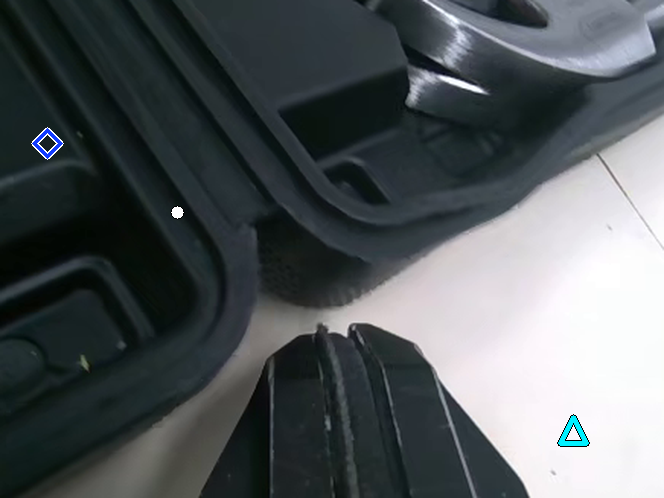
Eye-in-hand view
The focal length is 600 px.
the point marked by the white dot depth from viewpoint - 3.2 in
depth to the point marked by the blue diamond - 3.3 in
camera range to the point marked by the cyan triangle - 4.7 in
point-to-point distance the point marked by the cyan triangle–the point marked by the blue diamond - 4.2 in
